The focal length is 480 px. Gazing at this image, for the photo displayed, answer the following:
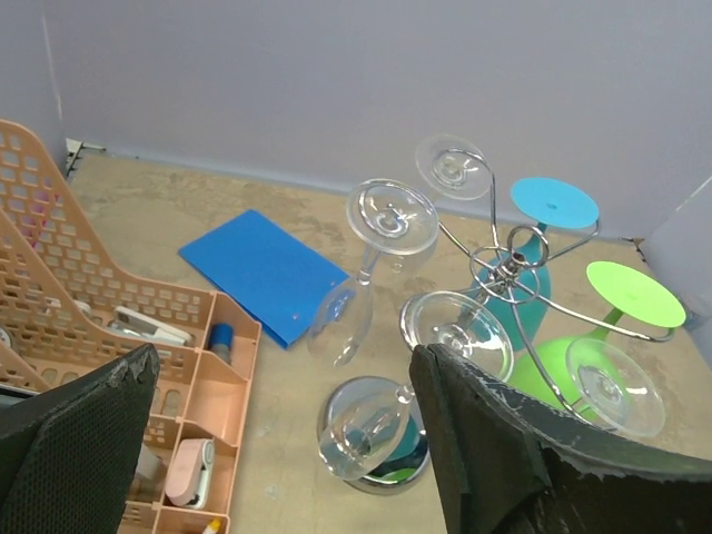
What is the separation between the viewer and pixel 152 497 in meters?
0.439

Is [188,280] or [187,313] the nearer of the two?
[187,313]

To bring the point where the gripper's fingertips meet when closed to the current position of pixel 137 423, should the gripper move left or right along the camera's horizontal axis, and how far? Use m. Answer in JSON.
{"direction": "left", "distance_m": 0.041}

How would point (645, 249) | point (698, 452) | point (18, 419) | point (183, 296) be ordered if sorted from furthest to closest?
point (645, 249) > point (698, 452) > point (183, 296) > point (18, 419)

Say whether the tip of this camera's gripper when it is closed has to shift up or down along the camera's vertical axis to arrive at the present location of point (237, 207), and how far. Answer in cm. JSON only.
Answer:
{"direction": "up", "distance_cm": 12.7}

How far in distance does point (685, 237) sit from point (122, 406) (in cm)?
117.4

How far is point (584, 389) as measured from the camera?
0.298 metres

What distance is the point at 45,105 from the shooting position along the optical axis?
2.216 feet

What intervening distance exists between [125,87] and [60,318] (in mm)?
419

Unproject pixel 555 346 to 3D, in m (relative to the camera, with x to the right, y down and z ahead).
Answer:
(0.174, 0.070, 0.430)

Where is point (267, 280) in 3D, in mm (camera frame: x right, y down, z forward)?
(-132, 20, 697)

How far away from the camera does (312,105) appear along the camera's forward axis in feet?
2.560

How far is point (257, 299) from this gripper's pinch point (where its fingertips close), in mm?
536

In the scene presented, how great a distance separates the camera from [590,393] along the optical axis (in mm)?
301

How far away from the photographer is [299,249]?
75.6cm

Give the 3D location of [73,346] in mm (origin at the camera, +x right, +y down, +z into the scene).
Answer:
(-318, 89, 512)

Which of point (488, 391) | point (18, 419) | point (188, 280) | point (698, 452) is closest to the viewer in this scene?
point (18, 419)

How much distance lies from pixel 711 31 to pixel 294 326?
2.519 ft

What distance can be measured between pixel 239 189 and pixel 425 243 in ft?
1.836

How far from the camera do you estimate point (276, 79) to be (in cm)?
74.0

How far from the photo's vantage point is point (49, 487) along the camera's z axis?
8.3cm

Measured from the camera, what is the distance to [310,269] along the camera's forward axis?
733 mm

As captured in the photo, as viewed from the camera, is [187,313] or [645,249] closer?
[187,313]

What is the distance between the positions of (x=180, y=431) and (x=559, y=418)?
433 millimetres

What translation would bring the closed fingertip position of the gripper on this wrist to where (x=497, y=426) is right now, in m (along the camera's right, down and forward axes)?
(0.046, 0.004, -0.053)

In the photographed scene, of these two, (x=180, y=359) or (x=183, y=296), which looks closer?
(x=180, y=359)

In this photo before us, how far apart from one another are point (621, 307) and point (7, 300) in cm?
54.9
